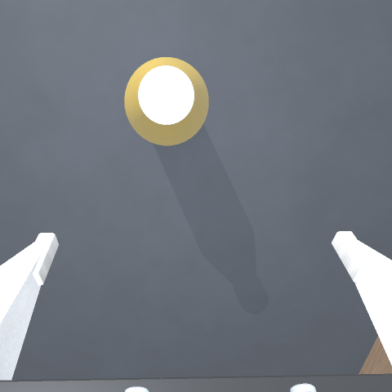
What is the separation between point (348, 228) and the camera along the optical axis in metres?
0.380

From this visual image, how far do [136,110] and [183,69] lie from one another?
40 millimetres

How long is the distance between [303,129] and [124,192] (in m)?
0.223

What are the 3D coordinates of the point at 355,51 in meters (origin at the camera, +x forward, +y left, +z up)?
(0.327, -0.174, 0.159)

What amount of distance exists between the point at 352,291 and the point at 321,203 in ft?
0.450

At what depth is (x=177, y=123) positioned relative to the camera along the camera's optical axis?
0.591ft

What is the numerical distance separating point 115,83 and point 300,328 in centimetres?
40.1

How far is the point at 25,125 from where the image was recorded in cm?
31.1

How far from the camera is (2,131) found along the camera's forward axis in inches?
12.21

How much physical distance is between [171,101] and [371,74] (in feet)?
0.951

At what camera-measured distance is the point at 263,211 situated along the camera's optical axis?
1.193 ft

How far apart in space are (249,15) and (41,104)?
0.245 metres

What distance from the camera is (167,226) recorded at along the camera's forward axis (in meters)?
0.356

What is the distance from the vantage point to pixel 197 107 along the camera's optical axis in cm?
18.7

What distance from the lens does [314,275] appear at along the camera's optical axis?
0.393 meters

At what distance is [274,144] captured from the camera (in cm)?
34.4

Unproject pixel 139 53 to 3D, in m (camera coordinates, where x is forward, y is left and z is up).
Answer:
(0.305, 0.062, 0.154)

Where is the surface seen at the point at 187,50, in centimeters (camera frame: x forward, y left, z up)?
(31.0, 1.0, 15.7)
